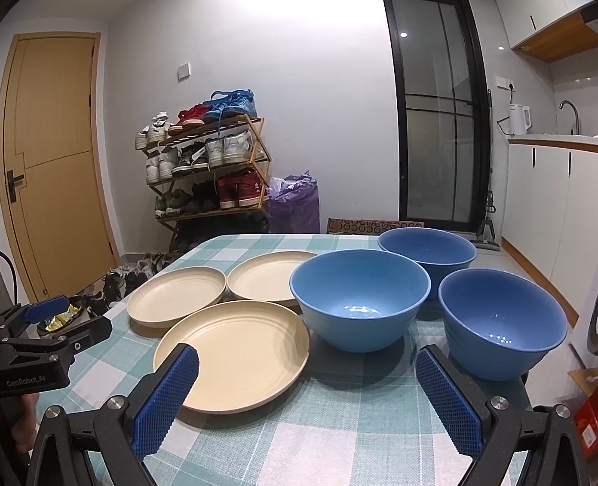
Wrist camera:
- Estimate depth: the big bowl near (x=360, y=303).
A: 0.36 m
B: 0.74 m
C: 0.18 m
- A: 0.36 m
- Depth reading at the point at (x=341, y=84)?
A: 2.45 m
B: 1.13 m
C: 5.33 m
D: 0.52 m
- B: 1.13 m
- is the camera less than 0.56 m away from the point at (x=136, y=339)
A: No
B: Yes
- B: Yes
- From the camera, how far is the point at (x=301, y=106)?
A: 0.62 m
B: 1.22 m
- B: 1.22 m
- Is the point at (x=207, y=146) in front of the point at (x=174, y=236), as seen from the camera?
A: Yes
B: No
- A: Yes
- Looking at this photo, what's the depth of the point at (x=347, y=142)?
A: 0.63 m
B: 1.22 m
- B: 1.22 m
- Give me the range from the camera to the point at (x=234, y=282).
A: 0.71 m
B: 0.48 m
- B: 0.48 m
